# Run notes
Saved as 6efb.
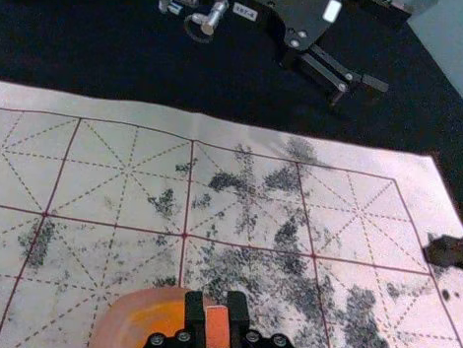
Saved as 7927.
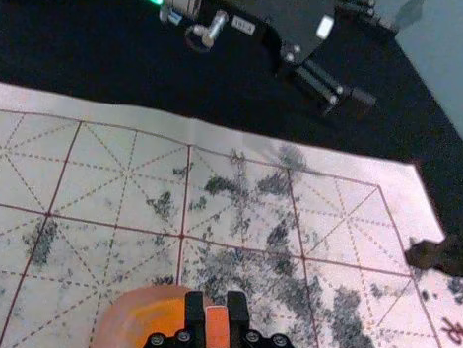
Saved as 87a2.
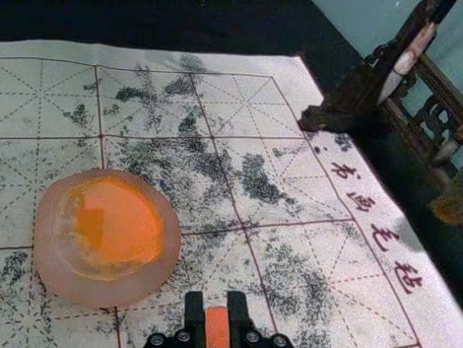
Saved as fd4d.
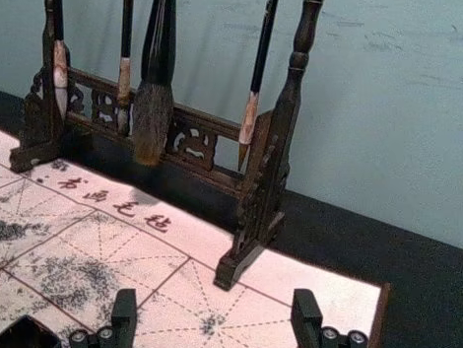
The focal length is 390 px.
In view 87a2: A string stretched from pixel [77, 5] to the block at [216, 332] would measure 0.429m.
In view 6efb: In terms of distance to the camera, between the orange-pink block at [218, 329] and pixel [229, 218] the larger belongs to pixel [229, 218].
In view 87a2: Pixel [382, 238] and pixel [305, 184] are 0.075m apart.
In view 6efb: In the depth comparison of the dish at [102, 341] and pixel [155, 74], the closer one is the dish at [102, 341].
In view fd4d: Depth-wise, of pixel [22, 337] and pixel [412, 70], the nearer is pixel [22, 337].
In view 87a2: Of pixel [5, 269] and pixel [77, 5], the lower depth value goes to pixel [5, 269].
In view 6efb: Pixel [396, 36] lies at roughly 0.626m from the camera.
